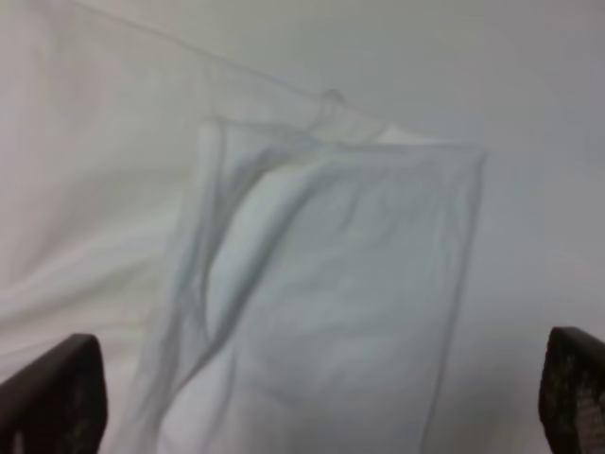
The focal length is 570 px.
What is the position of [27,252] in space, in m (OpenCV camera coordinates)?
(-0.142, 0.013, 0.297)

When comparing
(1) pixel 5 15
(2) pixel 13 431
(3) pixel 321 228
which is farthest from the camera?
(3) pixel 321 228

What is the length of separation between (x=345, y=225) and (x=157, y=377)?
13.7 centimetres

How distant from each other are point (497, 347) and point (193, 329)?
19.6 cm

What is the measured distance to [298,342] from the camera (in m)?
0.341

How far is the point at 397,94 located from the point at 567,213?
142mm

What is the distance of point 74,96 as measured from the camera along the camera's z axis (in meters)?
0.295

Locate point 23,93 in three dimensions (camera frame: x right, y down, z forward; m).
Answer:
(-0.140, -0.067, 0.289)

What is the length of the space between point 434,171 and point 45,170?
0.218 meters

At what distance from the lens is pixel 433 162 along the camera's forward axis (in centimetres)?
35.2

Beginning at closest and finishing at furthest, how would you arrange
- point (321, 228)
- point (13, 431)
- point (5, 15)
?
point (13, 431) → point (5, 15) → point (321, 228)

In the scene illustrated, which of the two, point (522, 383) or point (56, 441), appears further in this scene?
point (522, 383)

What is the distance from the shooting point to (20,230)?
0.969 feet

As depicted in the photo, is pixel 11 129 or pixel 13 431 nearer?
pixel 13 431

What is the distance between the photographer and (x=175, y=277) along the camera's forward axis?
31.8 centimetres

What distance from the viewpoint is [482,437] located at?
0.381 metres

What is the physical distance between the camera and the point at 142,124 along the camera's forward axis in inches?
12.01

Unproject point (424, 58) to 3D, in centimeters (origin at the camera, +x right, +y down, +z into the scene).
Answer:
(7.1, -10.0, 34.3)

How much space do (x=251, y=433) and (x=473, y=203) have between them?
193 millimetres

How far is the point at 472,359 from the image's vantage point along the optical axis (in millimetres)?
373

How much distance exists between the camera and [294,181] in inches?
13.01

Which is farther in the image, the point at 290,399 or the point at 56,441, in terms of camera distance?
the point at 290,399

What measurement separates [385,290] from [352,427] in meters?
0.087
